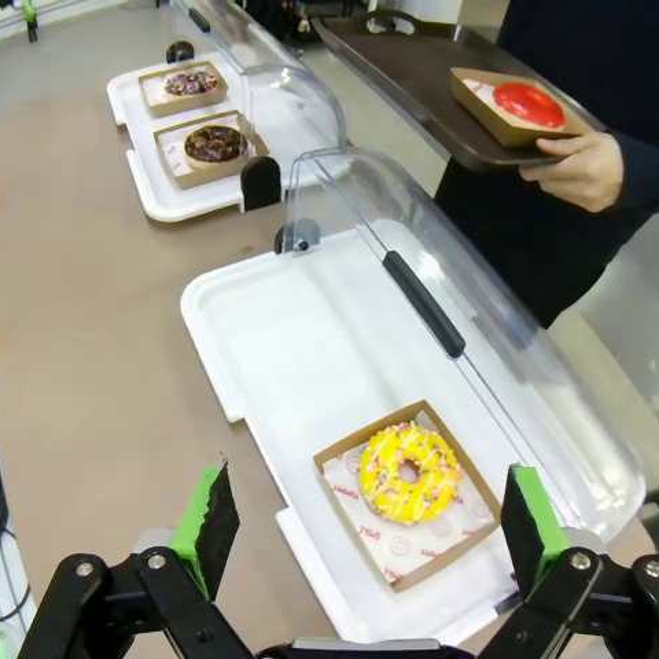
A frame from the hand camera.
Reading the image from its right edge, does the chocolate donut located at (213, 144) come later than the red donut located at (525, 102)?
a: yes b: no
a: yes
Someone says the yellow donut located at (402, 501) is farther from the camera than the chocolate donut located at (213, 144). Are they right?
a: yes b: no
b: no
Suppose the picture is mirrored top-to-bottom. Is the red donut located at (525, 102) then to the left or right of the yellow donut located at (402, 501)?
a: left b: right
b: right
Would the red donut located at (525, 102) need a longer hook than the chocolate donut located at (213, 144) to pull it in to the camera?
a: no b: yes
a: no
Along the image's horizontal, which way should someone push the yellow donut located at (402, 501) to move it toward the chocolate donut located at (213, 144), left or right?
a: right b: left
b: left
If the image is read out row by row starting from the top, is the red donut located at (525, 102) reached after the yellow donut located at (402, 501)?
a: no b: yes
a: no
